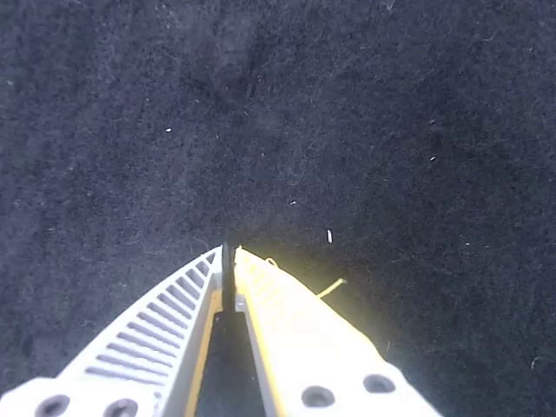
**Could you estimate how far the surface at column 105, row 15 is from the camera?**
roughly 12.8 centimeters

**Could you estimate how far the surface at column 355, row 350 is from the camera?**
roughly 8.0 centimeters

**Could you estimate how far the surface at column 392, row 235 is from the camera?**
roughly 13.4 centimeters

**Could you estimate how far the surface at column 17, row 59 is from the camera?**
roughly 12.5 centimeters

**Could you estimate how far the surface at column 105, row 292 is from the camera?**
roughly 12.4 centimeters

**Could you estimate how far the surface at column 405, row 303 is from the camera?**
roughly 13.4 centimeters

